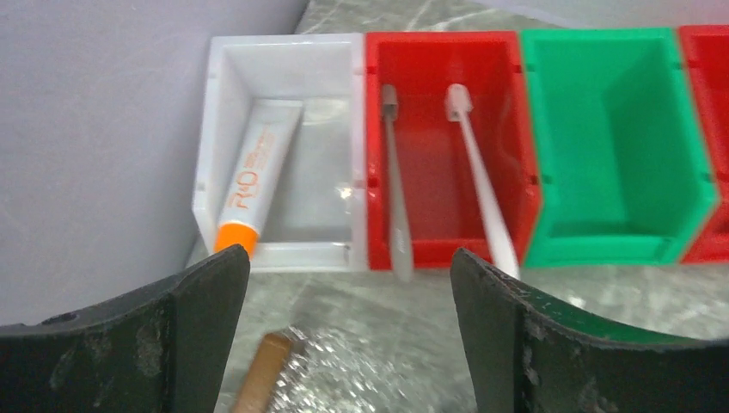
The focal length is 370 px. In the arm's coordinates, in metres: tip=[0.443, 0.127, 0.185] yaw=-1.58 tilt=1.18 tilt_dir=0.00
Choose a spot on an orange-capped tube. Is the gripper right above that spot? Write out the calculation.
Orange-capped tube: at (274, 118)
Spot straight below the gripper: (360, 287)
Offset right in the image ≈ -0.079 m
Offset up in the image ≈ 0.147 m
Image right, in the arm's axes = (cos(yaw), sin(yaw)) = (cos(-1.58), sin(-1.58)) = (-0.009, -1.000)
Image up, in the arm's axes = (-sin(yaw), cos(yaw)) = (1.000, -0.009)
Move = offset right · image right + offset up · image up = -0.079 · (-0.009, -1.000) + 0.147 · (1.000, -0.009) = (0.148, 0.078) m
Target = tip + move = (0.443, 0.127) + (0.148, 0.078) = (0.591, 0.205) m
Distance to move = √(0.148² + 0.078²) = 0.167 m
Lined up (within 0.02 m)? 0.167 ≥ 0.02, so no
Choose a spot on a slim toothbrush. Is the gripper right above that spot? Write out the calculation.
Slim toothbrush: at (401, 244)
Spot straight below the gripper: (360, 287)
Offset right in the image ≈ 0.031 m
Offset up in the image ≈ 0.026 m
Image right, in the arm's axes = (cos(yaw), sin(yaw)) = (cos(-1.58), sin(-1.58)) = (-0.009, -1.000)
Image up, in the arm's axes = (-sin(yaw), cos(yaw)) = (1.000, -0.009)
Move = offset right · image right + offset up · image up = 0.031 · (-0.009, -1.000) + 0.026 · (1.000, -0.009) = (0.026, -0.031) m
Target = tip + move = (0.443, 0.127) + (0.026, -0.031) = (0.469, 0.096) m
Distance to move = √(0.026² + (-0.031)²) = 0.040 m
Lined up (within 0.02 m)? 0.040 ≥ 0.02, so no
